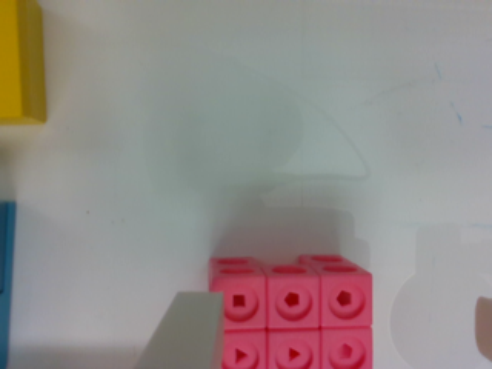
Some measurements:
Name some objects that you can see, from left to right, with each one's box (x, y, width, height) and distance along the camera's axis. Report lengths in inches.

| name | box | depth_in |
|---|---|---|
| yellow block | [0, 0, 46, 125] | 6.8 |
| blue block | [0, 203, 15, 166] | 7.4 |
| pink linking cube block | [209, 263, 57, 68] | 6.7 |
| pink linking cube block | [221, 331, 47, 38] | 6.8 |
| pink linking cube block | [263, 264, 57, 65] | 6.8 |
| pink linking cube block | [268, 329, 53, 40] | 6.8 |
| pink linking cube block | [298, 254, 54, 10] | 8.1 |
| pink linking cube block | [312, 264, 60, 63] | 6.9 |
| pink linking cube block | [321, 327, 53, 42] | 7.0 |

